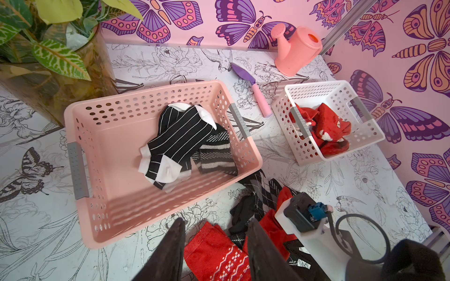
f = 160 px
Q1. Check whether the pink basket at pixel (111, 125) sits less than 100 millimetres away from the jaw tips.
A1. No.

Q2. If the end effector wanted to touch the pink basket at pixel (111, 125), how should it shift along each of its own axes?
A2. 220 millimetres to the left, 39 millimetres down, 242 millimetres forward.

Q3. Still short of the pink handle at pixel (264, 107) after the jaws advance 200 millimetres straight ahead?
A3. Yes.

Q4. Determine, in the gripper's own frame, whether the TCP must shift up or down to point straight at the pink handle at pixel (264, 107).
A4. Down.

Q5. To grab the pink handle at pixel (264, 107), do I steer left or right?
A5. Right.

